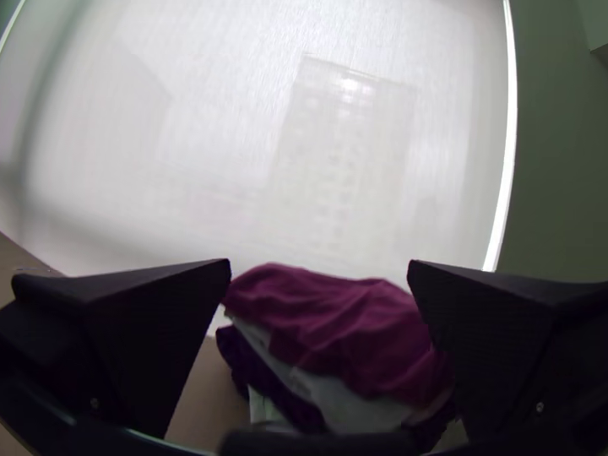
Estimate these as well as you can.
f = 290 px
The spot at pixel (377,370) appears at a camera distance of 9.2 in.
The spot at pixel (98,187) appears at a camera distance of 23.6 in.
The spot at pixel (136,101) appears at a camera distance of 23.0 in.
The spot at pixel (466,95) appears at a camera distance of 24.8 in.
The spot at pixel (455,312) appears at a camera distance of 2.9 in.
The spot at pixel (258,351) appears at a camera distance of 13.6 in.
